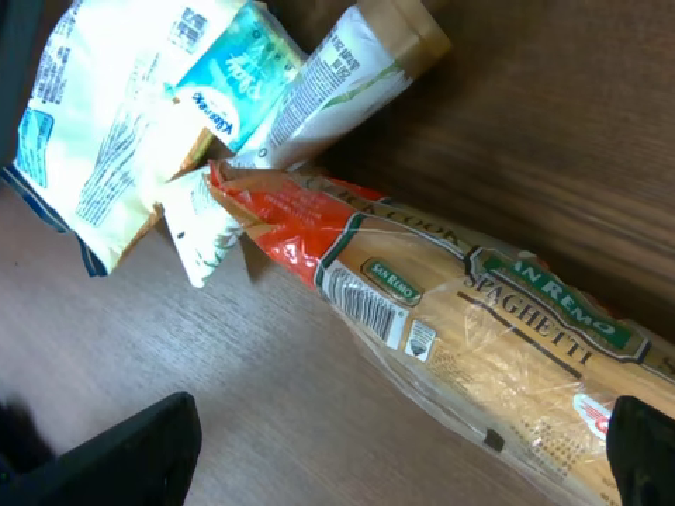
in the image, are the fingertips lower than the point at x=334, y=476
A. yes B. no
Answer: B. no
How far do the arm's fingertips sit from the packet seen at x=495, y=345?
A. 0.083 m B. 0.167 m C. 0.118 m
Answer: A. 0.083 m
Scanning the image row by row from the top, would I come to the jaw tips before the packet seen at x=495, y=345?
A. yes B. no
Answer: B. no
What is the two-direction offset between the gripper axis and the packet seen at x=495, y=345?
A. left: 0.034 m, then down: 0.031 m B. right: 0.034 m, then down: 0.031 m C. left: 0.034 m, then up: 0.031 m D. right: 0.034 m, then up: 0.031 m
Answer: B. right: 0.034 m, then down: 0.031 m
